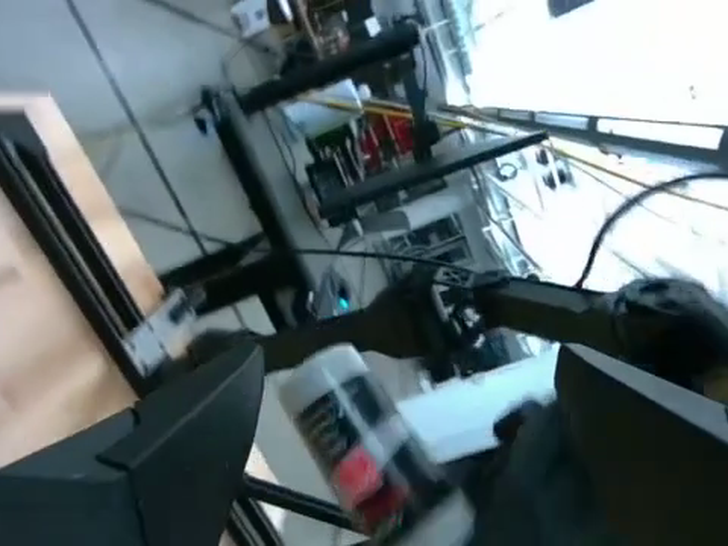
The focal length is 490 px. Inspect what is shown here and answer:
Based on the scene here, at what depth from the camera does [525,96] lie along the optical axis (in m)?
4.290

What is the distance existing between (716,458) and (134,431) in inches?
3.06

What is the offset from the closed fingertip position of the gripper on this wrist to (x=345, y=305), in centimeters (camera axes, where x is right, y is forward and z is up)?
(-7.0, 142.6, -8.2)

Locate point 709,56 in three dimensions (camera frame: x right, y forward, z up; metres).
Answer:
(1.820, 2.560, 1.140)

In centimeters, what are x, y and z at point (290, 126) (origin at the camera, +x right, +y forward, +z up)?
(-19.9, 133.1, 39.5)

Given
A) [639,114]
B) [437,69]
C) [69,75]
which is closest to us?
[69,75]

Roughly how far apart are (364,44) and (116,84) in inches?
82.48

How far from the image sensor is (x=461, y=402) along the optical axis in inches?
171.33

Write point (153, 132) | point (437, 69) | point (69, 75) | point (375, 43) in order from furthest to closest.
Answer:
point (437, 69) > point (153, 132) > point (69, 75) > point (375, 43)

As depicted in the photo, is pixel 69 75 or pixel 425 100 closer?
pixel 425 100

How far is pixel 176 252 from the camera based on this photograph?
8.262 feet

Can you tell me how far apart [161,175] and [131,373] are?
2.316 meters

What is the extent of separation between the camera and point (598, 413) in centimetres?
8.9

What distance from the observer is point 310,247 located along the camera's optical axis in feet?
3.709

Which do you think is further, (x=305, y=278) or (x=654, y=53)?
(x=654, y=53)

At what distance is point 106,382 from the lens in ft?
1.917

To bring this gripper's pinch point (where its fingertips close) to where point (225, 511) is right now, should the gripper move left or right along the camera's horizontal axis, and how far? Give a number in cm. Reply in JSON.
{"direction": "left", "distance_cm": 3.6}

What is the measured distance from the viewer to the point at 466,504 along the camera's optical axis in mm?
193

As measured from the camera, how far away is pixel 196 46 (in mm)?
3904

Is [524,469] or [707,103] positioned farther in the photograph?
[707,103]

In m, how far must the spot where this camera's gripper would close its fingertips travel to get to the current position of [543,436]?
0.089

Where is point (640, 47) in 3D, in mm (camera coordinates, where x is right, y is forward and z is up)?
(1707, 3002, 1389)

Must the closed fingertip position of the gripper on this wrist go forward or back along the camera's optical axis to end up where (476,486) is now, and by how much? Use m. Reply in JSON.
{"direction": "forward", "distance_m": 0.093}

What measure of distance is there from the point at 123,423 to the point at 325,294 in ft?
4.046

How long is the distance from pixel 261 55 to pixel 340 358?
5756 millimetres

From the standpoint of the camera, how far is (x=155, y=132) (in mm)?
2777

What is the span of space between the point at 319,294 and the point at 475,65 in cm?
416.1
